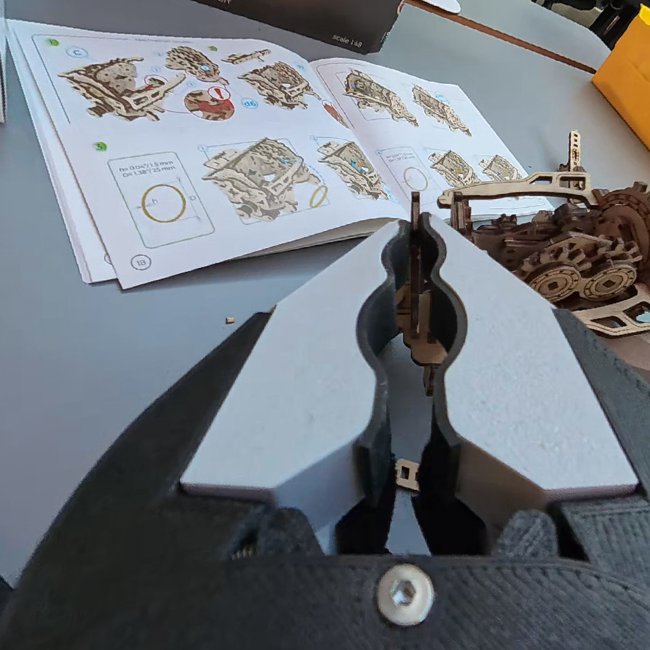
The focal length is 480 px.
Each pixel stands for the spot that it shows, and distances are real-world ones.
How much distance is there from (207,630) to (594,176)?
46.9cm

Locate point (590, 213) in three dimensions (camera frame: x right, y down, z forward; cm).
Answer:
(10.3, -4.4, 16.2)

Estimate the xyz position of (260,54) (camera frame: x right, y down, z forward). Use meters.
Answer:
(-0.034, -0.157, 0.265)

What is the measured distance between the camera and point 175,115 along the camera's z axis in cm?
22.3

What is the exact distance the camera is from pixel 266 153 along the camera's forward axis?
0.23 m

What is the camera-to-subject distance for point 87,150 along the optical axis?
0.20m

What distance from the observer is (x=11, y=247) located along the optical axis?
0.586 feet

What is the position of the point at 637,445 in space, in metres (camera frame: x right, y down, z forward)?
(0.046, 0.017, 0.064)

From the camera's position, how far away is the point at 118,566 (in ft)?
0.22

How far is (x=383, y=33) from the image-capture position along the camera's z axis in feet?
1.06

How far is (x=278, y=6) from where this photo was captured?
0.965 feet

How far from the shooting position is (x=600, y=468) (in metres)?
0.06

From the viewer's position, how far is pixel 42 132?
0.20m
